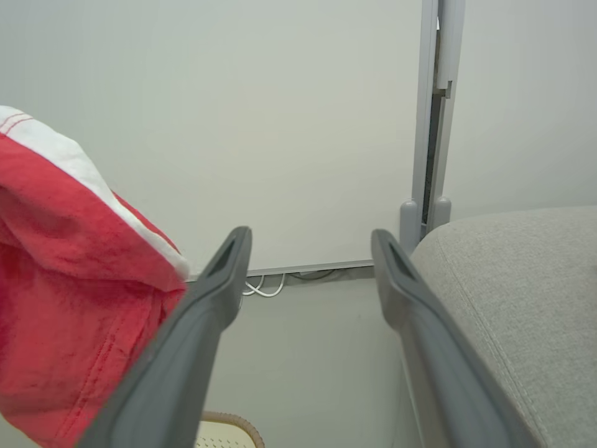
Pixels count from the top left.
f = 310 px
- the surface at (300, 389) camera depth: 60.2 cm
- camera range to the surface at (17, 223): 15.4 cm
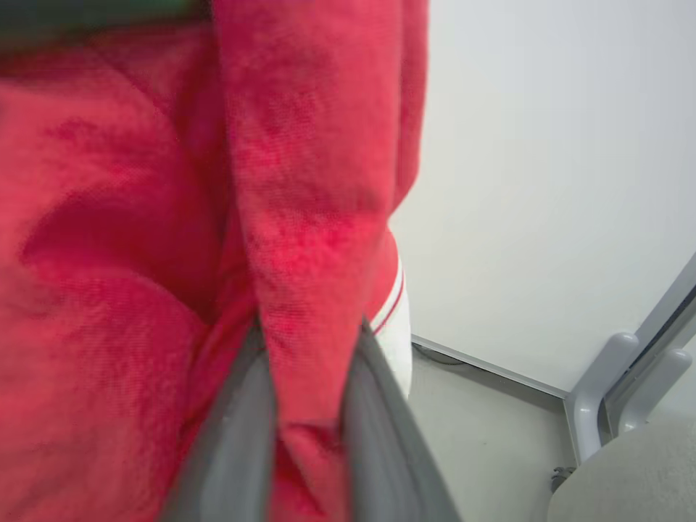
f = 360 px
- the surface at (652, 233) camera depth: 53.7 cm
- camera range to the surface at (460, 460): 63.2 cm
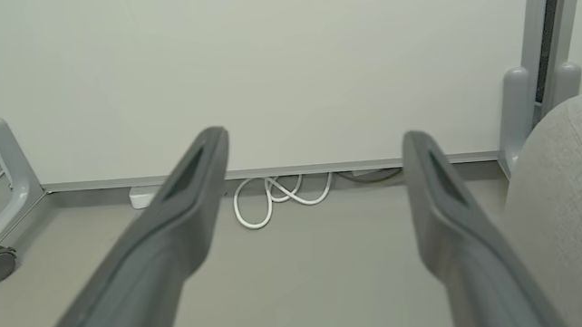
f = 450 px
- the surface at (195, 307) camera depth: 73.2 cm
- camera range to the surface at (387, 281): 70.3 cm
